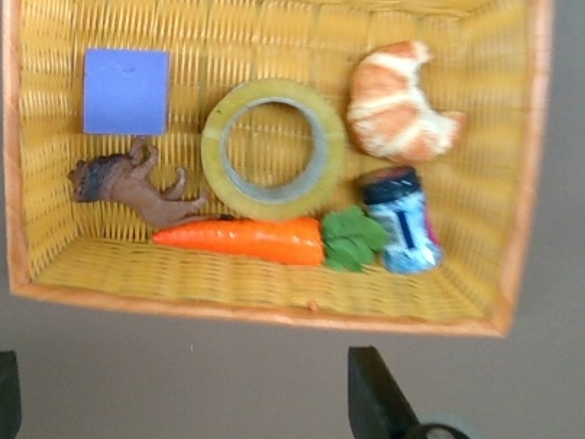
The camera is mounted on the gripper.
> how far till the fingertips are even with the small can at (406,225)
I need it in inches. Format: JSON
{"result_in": 10.7}
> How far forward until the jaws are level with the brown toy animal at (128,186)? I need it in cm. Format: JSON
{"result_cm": 29.2}
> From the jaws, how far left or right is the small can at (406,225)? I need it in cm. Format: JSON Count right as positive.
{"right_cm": 15.8}
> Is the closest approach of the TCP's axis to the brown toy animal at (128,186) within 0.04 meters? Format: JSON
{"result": false}
